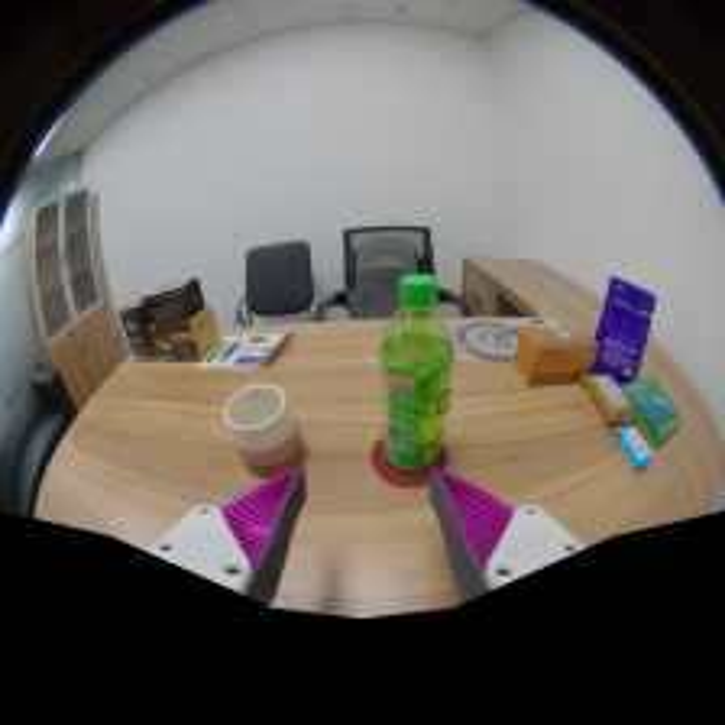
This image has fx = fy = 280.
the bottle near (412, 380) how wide 5.5 cm.
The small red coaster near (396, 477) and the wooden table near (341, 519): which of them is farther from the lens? The small red coaster.
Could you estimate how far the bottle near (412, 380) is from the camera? 22.8 cm.
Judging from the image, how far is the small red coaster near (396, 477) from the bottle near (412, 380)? 12.5 cm.
